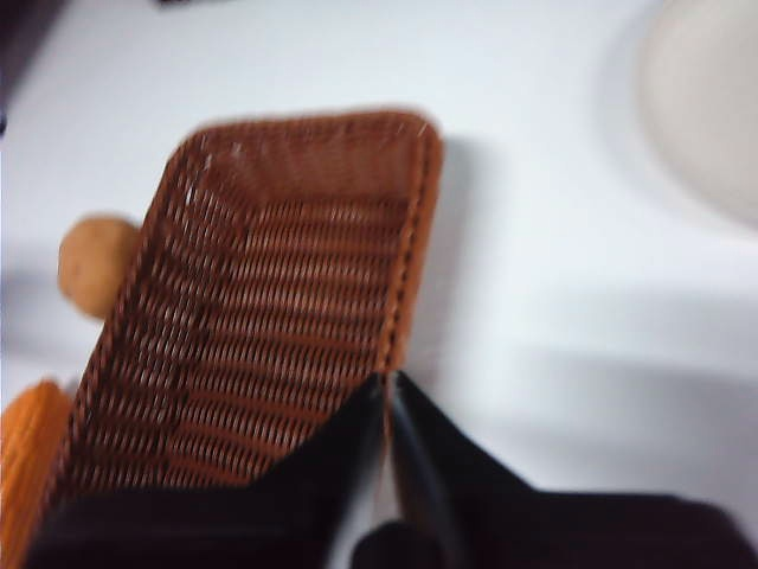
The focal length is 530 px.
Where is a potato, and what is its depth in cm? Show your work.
Pixel: (98, 263)
Edge pixels: (72, 305), (114, 216)
Size in the image = √((114 - 72)² + (305 - 216)²) = 98 px
True size ≈ 6.6 cm
Depth = focal length · true size / size in the image = 530 · 6.6 / 98 = 35.7 cm
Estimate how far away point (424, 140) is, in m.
0.293
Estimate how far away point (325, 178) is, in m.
0.357
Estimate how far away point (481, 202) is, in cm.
33.8
